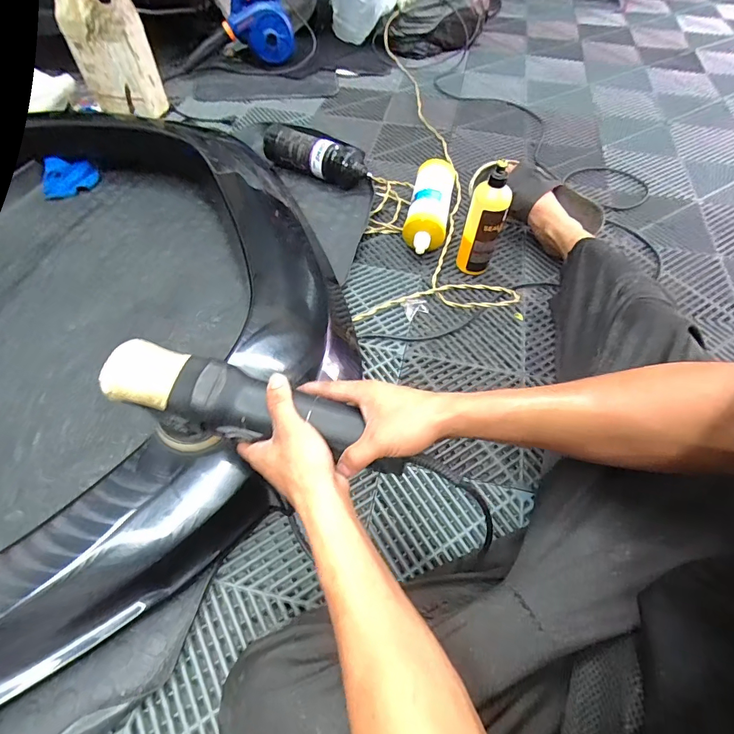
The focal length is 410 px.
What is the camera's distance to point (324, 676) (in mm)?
347

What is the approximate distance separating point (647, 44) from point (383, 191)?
1.249 m

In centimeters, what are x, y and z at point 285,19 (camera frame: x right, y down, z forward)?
(-24.2, -103.7, 123.4)

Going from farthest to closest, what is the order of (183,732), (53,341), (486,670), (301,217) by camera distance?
(301,217)
(53,341)
(183,732)
(486,670)

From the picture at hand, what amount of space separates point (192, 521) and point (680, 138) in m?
1.452

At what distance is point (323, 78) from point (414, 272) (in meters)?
0.846

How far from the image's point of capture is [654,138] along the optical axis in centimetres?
109.1

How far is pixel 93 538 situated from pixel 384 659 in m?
0.345

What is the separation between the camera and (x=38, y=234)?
32.42 inches

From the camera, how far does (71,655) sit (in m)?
0.421

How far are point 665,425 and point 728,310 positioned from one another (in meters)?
0.639

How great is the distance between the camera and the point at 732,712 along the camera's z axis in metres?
0.220

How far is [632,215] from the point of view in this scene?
914mm

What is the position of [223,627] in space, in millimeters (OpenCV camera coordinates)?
(-167, 305, 483)

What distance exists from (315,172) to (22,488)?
2.582 ft

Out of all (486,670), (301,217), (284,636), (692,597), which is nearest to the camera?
(692,597)

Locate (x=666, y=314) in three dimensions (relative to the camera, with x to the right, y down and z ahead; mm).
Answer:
(329, -58, 454)

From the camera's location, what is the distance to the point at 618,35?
148.0cm

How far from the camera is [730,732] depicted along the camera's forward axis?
0.708ft

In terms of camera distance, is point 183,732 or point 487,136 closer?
point 183,732

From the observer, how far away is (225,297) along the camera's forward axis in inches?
29.78

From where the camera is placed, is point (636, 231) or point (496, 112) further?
point (496, 112)

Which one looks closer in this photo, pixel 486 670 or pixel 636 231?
pixel 486 670
